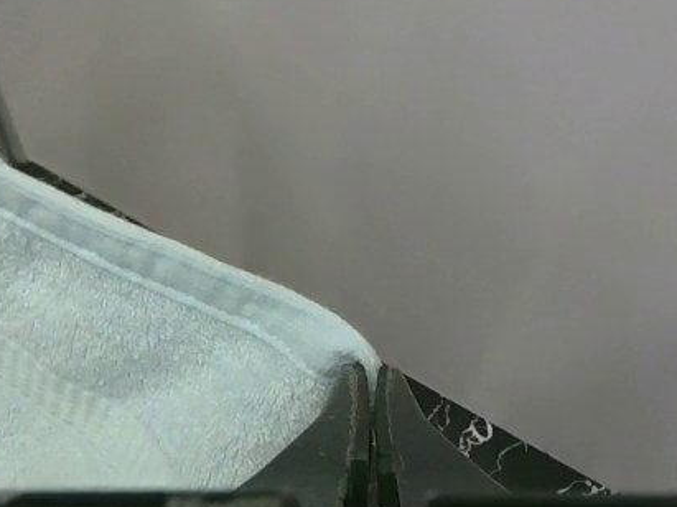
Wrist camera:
The z-distance from the camera to the spot at pixel (x=378, y=382) is 13.1 centimeters.
The z-distance from the camera to the spot at pixel (x=509, y=440) is 68.4 centimeters.
The z-distance from the camera to the spot at pixel (x=501, y=188) is 52.2 centimeters.
The z-distance from the camera to the spot at pixel (x=170, y=28) is 64.2 centimeters.
